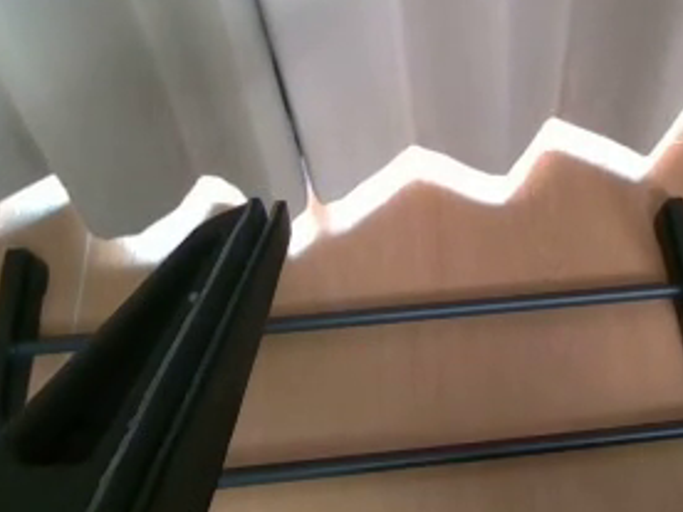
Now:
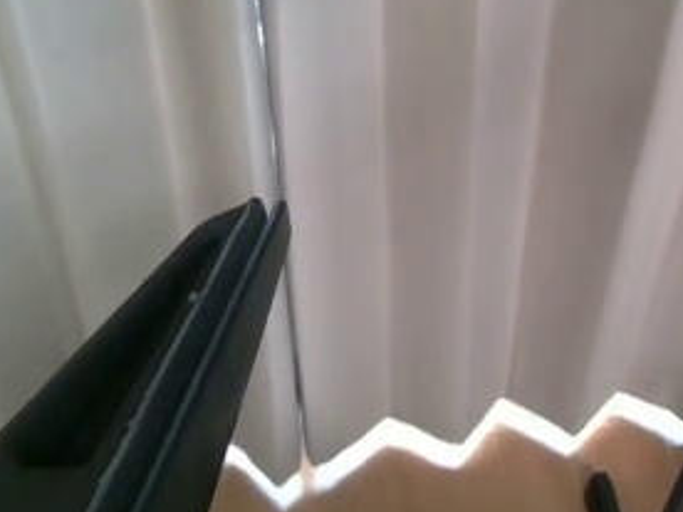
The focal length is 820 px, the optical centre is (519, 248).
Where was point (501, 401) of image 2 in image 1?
[551, 122]
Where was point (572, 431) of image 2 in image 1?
[642, 151]
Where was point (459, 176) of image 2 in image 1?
out of view
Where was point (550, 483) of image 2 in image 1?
[614, 211]
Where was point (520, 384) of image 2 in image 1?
[575, 99]
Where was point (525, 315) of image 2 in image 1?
out of view
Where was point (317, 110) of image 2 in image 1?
out of view
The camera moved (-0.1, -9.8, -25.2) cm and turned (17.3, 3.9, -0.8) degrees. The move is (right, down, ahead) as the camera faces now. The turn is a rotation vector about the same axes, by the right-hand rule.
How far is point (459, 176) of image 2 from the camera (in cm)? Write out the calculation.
Same point in image 1: out of view, so can't triangulate
Depth ≈ 90.7 cm
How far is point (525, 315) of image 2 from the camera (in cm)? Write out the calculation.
Same point in image 1: out of view, so can't triangulate
Depth ≈ 115.0 cm
